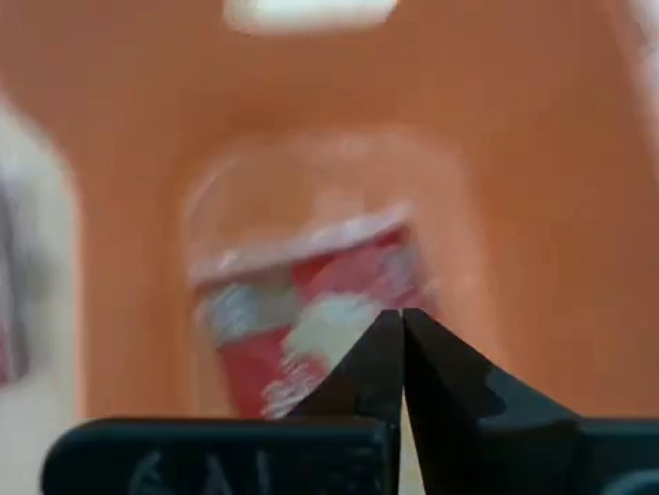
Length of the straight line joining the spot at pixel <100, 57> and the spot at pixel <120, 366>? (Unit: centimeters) 9.7
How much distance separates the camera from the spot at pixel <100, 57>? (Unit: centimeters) 13.0
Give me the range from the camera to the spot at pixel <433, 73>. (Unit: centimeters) 17.4
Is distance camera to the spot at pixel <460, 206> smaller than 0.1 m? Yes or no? no
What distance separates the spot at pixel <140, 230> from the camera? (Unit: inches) 7.2
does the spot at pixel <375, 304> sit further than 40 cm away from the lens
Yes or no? no
